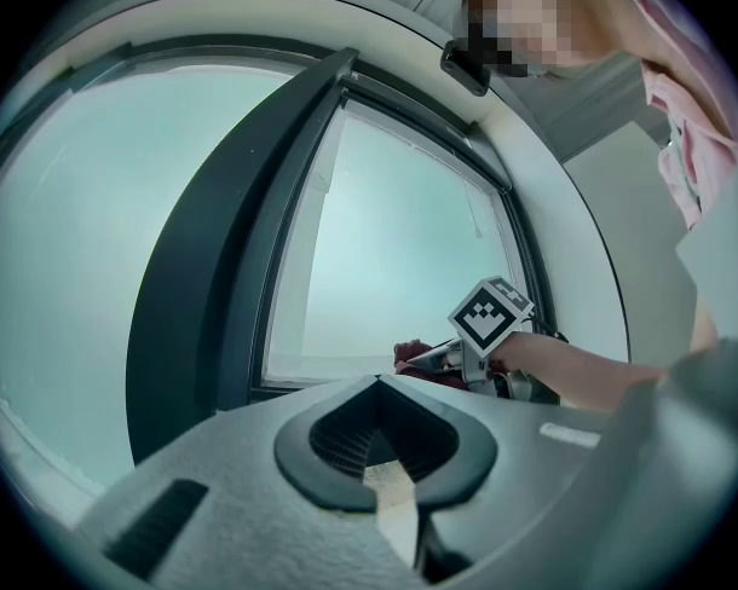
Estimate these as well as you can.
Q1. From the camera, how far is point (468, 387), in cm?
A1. Approximately 20.1 cm

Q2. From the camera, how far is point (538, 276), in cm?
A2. Approximately 54.2 cm

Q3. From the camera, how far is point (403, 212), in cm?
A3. Approximately 41.7 cm

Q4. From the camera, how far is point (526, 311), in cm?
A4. Approximately 16.1 cm

